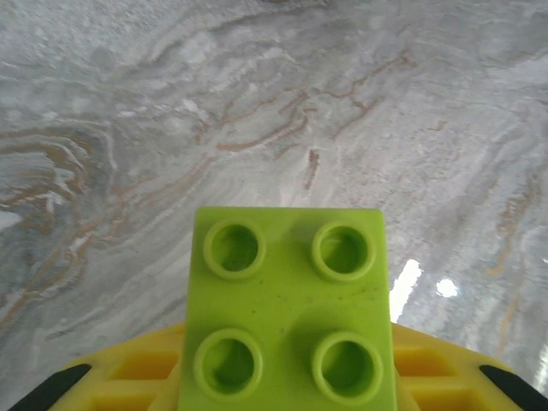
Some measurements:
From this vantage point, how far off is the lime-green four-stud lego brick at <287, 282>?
5.4 centimeters

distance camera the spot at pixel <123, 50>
17.7 centimeters

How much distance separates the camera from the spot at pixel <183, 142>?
16.8 centimeters

